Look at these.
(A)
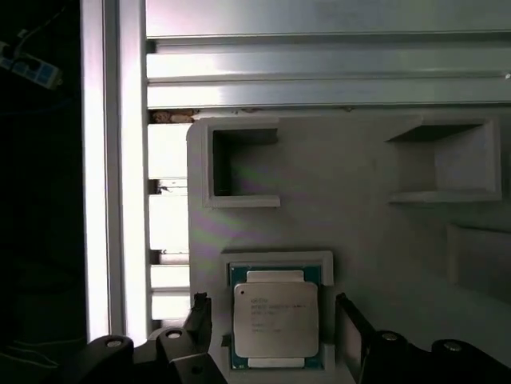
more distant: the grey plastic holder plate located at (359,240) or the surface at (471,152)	grey plastic holder plate located at (359,240)
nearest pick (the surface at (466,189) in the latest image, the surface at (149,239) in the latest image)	surface at (466,189) in the latest image
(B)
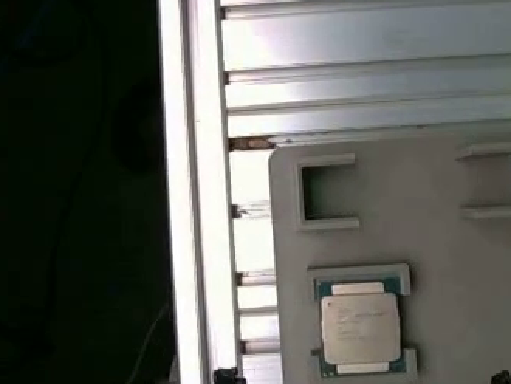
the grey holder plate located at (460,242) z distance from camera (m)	0.348
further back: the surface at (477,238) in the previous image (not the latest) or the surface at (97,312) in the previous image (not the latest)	surface at (97,312) in the previous image (not the latest)
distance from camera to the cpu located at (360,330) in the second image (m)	0.340
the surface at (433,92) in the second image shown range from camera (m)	0.357
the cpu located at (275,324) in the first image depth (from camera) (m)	0.158
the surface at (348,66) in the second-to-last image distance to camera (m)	0.178
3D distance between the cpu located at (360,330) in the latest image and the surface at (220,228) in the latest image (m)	0.100
